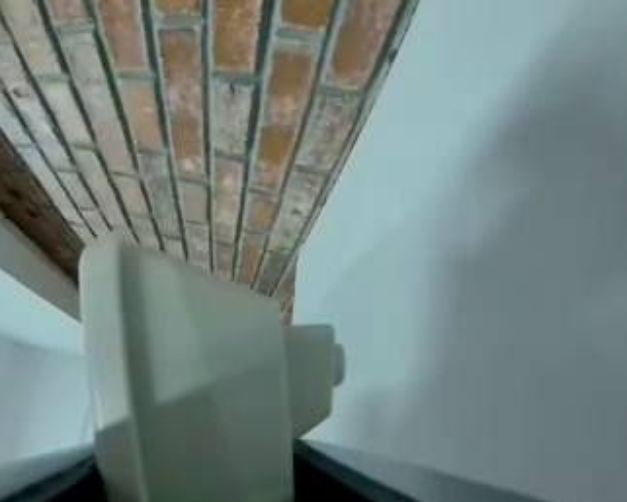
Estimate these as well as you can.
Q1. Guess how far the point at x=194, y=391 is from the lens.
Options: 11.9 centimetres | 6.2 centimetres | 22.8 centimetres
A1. 6.2 centimetres

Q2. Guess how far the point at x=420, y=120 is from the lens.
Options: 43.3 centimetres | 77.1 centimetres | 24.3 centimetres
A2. 24.3 centimetres

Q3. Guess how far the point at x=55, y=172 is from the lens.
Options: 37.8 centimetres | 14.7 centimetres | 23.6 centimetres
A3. 37.8 centimetres

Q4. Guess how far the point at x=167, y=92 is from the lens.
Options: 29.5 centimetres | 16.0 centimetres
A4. 29.5 centimetres

